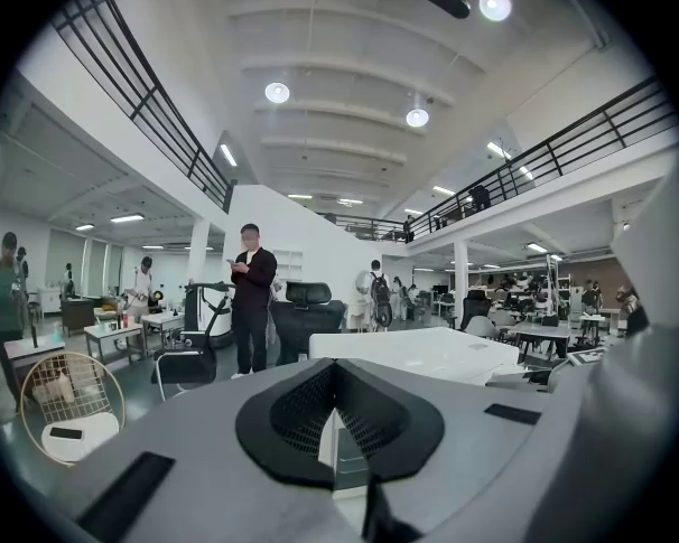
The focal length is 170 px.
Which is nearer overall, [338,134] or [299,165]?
[338,134]

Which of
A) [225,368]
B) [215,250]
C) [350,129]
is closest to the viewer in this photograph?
[225,368]

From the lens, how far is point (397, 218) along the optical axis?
9.236 m

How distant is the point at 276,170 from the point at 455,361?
826.7 centimetres

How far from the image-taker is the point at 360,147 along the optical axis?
218.41 inches

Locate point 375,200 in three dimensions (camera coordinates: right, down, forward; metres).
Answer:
(1.991, -3.853, 8.786)

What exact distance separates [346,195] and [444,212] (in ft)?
16.542

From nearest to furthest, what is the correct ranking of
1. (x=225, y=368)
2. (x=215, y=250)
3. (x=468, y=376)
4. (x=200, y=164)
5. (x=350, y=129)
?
1. (x=468, y=376)
2. (x=225, y=368)
3. (x=200, y=164)
4. (x=350, y=129)
5. (x=215, y=250)

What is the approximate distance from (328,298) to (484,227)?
4.052 m

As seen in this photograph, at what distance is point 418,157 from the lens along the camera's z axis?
5386 mm

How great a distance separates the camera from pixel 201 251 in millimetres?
2866

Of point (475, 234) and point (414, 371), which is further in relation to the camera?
point (475, 234)

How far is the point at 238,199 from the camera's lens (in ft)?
12.659

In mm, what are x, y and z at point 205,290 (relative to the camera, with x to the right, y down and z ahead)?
(-2236, 312, 2378)

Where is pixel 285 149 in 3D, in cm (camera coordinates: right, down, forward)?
(-202.5, -464.8, 546.0)

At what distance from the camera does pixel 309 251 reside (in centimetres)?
408.0

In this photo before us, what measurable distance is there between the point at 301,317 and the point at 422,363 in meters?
0.981

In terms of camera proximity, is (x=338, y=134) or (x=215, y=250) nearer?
(x=338, y=134)

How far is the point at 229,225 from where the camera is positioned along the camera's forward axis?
375.9 centimetres

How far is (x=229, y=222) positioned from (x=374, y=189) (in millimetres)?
6798

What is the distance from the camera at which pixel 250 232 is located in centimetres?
166.3

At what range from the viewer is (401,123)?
175.03 inches

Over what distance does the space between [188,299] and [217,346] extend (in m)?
0.942
